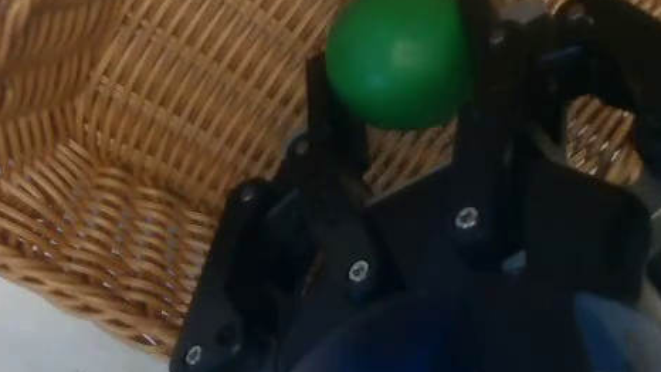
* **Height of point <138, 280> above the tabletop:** 5 cm
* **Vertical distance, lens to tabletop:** 29 cm
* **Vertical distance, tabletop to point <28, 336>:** 0 cm
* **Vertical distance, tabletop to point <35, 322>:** 0 cm
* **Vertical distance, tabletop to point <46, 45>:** 4 cm
